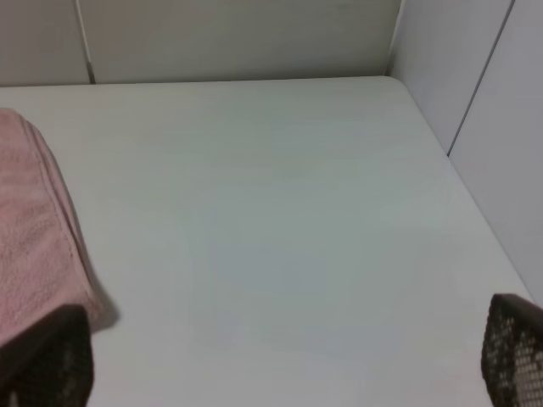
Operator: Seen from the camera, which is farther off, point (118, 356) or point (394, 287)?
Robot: point (394, 287)
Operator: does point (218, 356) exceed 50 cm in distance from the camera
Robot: No
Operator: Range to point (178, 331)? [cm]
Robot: 41.3
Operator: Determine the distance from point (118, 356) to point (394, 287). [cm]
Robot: 23.7
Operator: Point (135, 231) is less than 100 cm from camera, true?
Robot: Yes
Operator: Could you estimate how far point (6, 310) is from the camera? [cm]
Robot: 40.4
